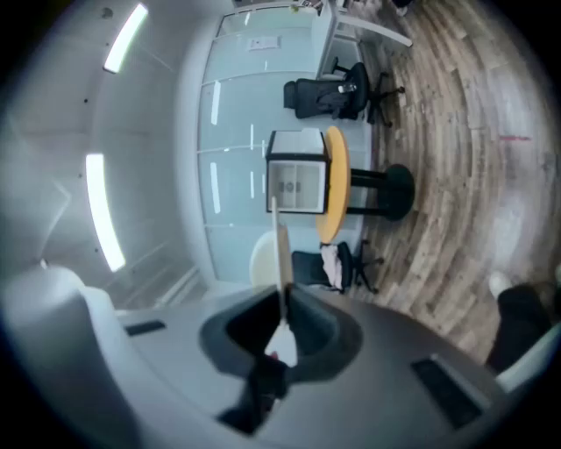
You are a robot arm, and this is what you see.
Does the camera see point 288,211 from a shorter distance than point 291,237? Answer yes or no. Yes.
Looking at this photo, what's the depth of point 258,228? Roughly is fine. Write numbers in words. One hundred seventy-eight centimetres.
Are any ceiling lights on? Yes, there are ceiling lights on.
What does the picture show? A sideways wide-angle view from a gripper shows an office-like room with a white box on an orange-topped table, black chairs, glass panels and a wood-look floor.
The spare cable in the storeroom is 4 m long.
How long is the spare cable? The spare cable is 4 m long.
Depth of point 289,152 from the viewer? Roughly is fine. Write numbers in words. Eighty-six centimetres.
Distance to point 207,185 exceeds distance to the point at 298,171 by how much? Roughly is fine. Write numbers in words. Fifty-seven centimetres.
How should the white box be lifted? Support it underneath, keeping it level.
